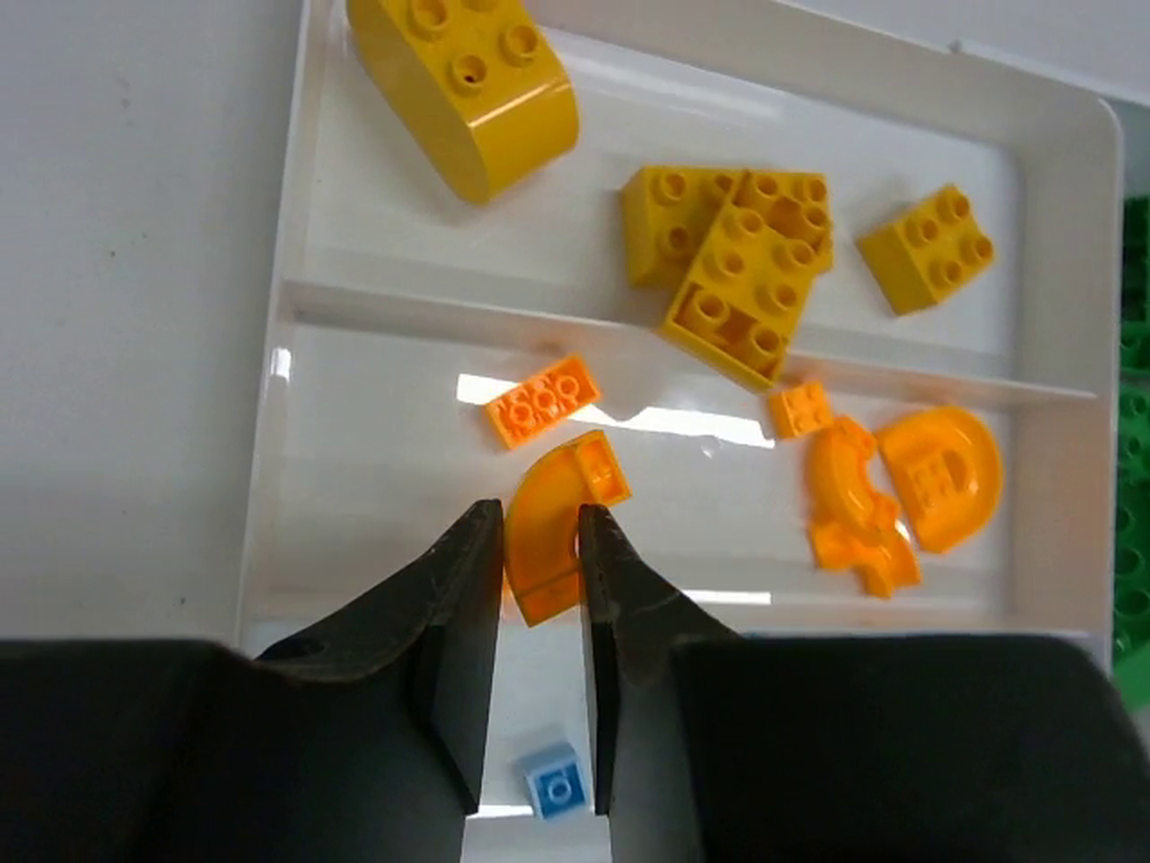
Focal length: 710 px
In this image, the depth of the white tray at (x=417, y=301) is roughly 6.9 in.
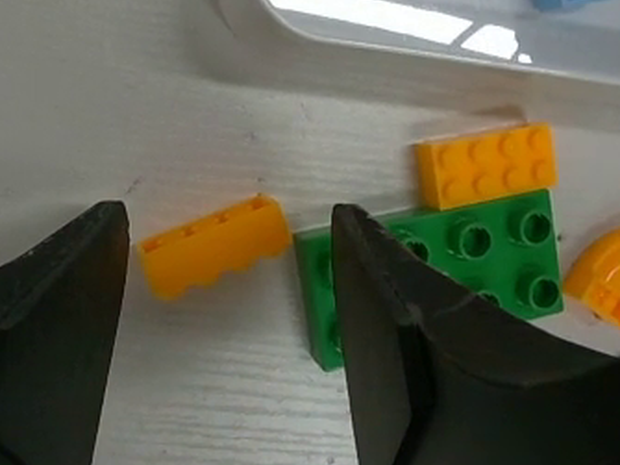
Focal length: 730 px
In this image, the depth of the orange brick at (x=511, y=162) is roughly 6.8 in.
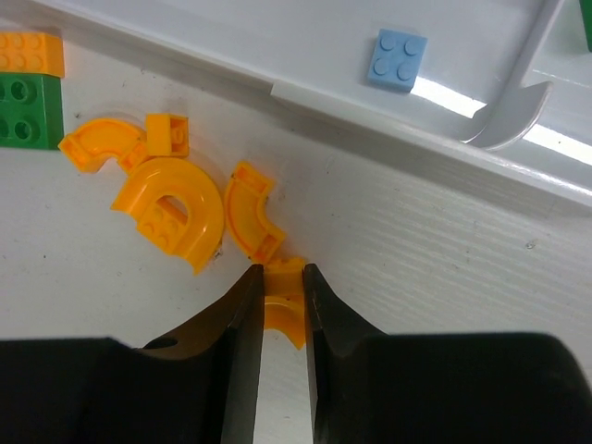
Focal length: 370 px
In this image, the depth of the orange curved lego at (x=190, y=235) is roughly 6.1 in.
